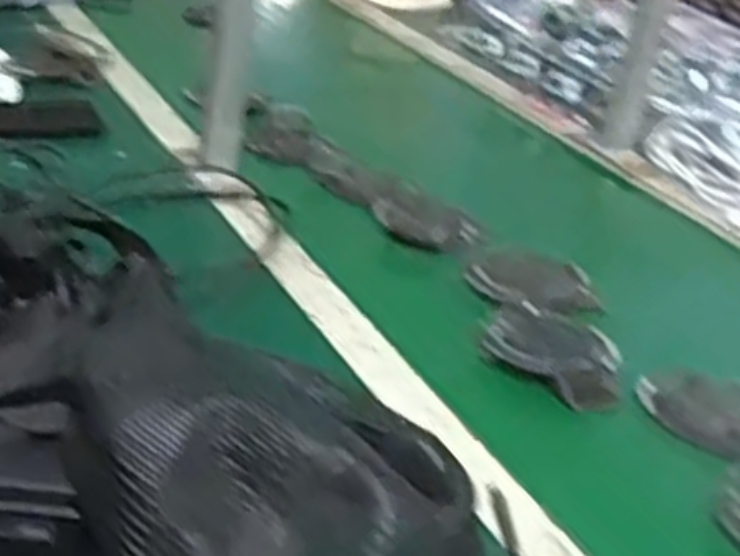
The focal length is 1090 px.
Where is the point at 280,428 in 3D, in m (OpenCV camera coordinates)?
(-0.040, 0.065, 0.485)

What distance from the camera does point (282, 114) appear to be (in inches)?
43.44

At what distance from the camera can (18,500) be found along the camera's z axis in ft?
1.64

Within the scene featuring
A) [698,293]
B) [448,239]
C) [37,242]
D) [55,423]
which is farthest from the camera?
[698,293]

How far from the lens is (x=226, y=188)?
2.981ft

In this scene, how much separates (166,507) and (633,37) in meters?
0.80

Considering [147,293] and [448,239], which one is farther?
[448,239]

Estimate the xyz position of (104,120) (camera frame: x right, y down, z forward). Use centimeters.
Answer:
(-26.0, -15.3, 104.1)

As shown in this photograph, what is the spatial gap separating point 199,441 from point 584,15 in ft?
3.27

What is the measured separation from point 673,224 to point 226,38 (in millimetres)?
468

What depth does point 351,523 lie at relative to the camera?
462mm

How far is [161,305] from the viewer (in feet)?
2.01

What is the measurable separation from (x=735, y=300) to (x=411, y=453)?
0.58m

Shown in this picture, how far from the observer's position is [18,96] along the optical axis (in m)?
1.06

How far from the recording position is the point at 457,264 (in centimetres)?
91.3

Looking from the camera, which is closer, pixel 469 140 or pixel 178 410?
pixel 178 410

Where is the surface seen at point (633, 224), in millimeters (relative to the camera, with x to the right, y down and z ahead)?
(253, -54, 1095)

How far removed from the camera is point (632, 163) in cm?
114.1

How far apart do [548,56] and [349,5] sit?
1.001 feet

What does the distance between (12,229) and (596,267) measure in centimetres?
59.5

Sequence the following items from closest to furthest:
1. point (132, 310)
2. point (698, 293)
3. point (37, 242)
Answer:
1. point (132, 310)
2. point (37, 242)
3. point (698, 293)

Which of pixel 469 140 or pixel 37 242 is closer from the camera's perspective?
pixel 37 242

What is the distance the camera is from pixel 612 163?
116.2cm
